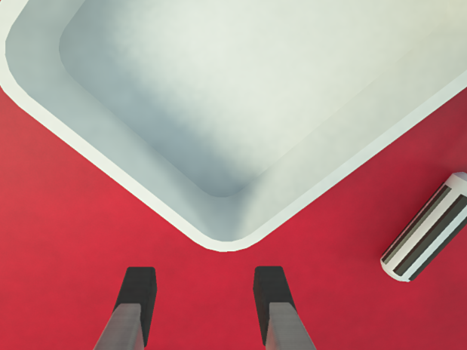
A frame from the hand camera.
lateral offset of the screwdriver at column 441, row 218 from the gripper fingers (centimeters)? Answer in JSON. Positive means right.
Answer: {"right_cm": 13.5}
in my own camera frame should I move up or down so I'm pointing straight at point column 86, row 133
Answer in JSON.
Answer: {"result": "up"}
How far away does point column 254, row 110 sit from the point where this was shot (centimeters)? Answer in JSON.
Answer: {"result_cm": 14.6}
How far does the hand have to reach forward to get level with the tray at column 243, row 85 (centimeters)? Answer in JSON.
Answer: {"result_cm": 7.3}
Vertically, in the tool's frame, how far is it from the tool tip's line to the tray at column 243, row 85 (centimeters)? Answer in JSON. Positive means down.
Answer: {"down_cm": -5.3}
To center the gripper on the tray at column 243, row 85, go left or right? Answer in JSON.
Answer: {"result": "right"}
how far up or down should you move the gripper, in its own frame, to line up on point column 254, row 110 (centimeters)? Answer in JSON. Positive means down.
Answer: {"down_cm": -4.0}
